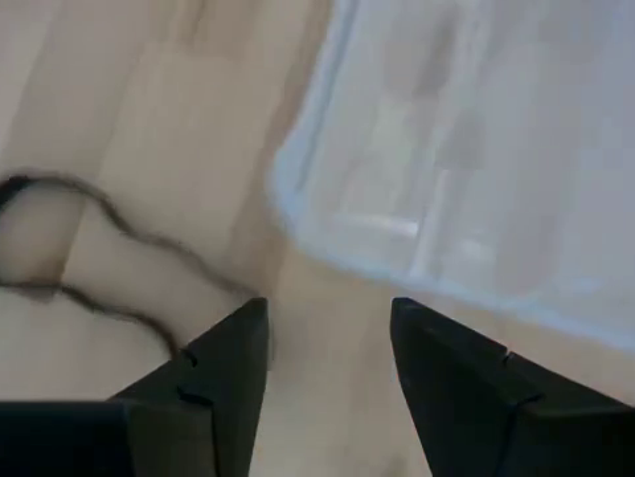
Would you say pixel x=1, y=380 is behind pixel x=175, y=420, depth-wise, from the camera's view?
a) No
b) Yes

b)

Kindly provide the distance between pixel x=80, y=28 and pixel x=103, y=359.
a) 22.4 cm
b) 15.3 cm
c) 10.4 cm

b)

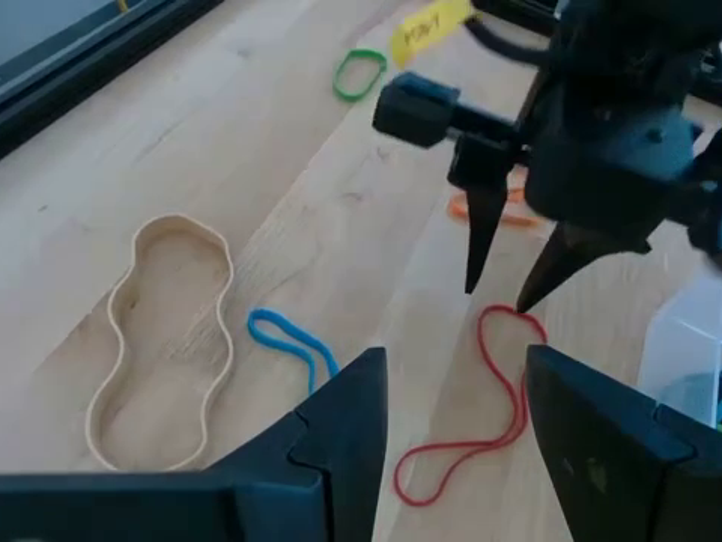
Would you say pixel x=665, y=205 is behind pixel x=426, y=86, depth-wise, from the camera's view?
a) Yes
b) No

b)

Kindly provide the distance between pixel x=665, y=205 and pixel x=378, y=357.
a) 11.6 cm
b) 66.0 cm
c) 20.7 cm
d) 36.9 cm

a)

